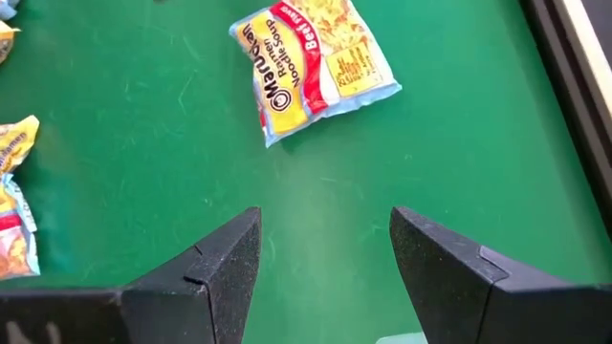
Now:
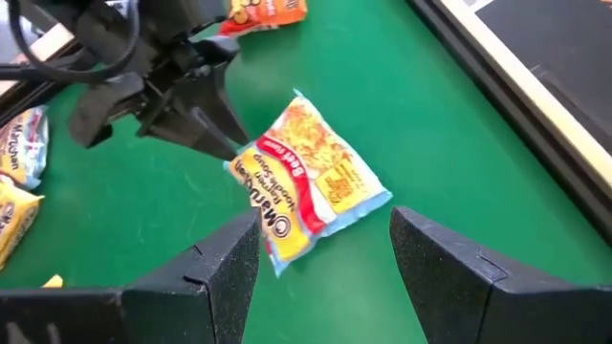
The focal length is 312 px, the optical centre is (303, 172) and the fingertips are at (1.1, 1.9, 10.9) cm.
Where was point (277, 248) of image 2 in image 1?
[272, 122]
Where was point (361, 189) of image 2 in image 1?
[372, 76]
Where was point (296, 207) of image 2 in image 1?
[300, 82]
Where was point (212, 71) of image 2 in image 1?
out of view
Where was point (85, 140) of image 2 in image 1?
out of view
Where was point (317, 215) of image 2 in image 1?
[321, 94]
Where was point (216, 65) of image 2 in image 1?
out of view
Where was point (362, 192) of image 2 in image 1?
[372, 79]
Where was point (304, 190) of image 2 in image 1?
[313, 66]
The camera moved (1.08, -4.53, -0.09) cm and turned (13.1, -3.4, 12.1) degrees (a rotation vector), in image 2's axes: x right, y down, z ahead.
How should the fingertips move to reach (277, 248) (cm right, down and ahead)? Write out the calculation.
In image 1: (272, 122)
Lens distortion: small
Corrected for the turn = (272, 122) rotated by (-13.1, 3.4, -12.1) degrees = (289, 199)
Disparity in y = 199 - 248 = -49 px
Pixels from centre = 199 - 172 = 27 px
Depth = (focal length * move down - pixels from centre * move ahead) / disparity = (312 * (-4.53) - 27 * (-0.09)) / (-49) = (-1413.36 - (-2.43)) / (-49) = -1410.93 / (-49) = 28.8 cm
Right of the camera = (x - centre x) * depth / focal length = (277 - 303) * 28.8 / 312 = -2.4 cm
Down from the camera = (y - centre y) * depth / focal length = (248 - 172) * 28.8 / 312 = 7.0 cm
From the fingertips = (right, down, depth) - fingertips = (-2.4, 7.0, 28.8) - (1.1, 1.9, 10.9) = (-3.5, 5.1, 17.9) cm
Between the fingers? no
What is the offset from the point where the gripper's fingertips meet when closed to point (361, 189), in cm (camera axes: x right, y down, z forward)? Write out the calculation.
In image 1: (372, 76)
Lens distortion: small
Corrected for the turn = (372, 76) rotated by (-13.1, 3.4, -12.1) degrees = (374, 135)
Disparity in y = 135 - 189 = -54 px
Pixels from centre = 135 - 172 = -37 px
Depth = (focal length * move down - pixels from centre * move ahead) / disparity = (312 * (-4.53) - (-37) * (-0.09)) / (-54) = (-1413.36 - 3.33) / (-54) = -1416.69 / (-54) = 26.2 cm
Right of the camera = (x - centre x) * depth / focal length = (361 - 303) * 26.2 / 312 = 4.9 cm
Down from the camera = (y - centre y) * depth / focal length = (189 - 172) * 26.2 / 312 = 1.4 cm
From the fingertips = (right, down, depth) - fingertips = (4.9, 1.4, 26.2) - (1.1, 1.9, 10.9) = (3.8, -0.5, 15.3) cm
Between the fingers? no
